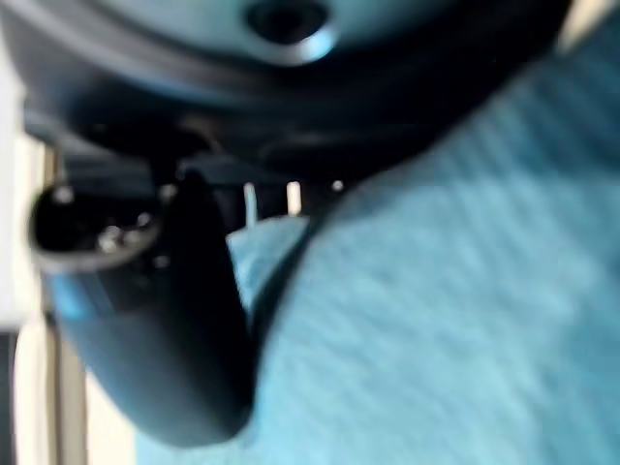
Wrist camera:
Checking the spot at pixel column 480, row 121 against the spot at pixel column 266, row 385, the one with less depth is the spot at pixel column 480, row 121.
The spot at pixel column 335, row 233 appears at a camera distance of 0.07 m.
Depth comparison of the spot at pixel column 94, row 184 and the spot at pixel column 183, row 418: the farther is the spot at pixel column 183, row 418.
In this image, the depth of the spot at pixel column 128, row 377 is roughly 0.07 m.
